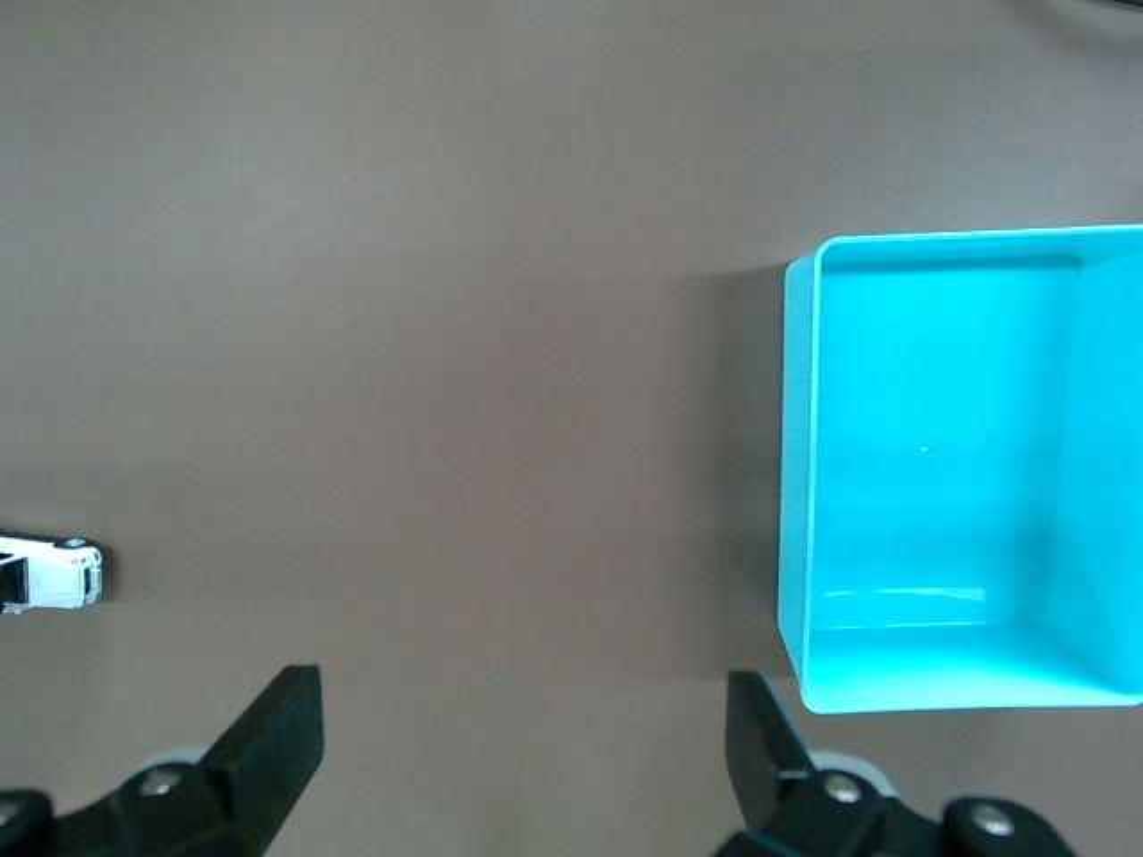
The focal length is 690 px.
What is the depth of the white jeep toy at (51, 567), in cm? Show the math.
True size ≈ 5.5 cm
Endpoints: (51, 538), (51, 607)
Size in the image = 607 − 538 = 69 px
Distance from the camera = focal length × true size / size in the image = 690 × 5.5 / 69 = 55.0 cm
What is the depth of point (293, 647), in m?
0.585
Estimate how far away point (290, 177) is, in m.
0.510
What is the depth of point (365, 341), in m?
0.533
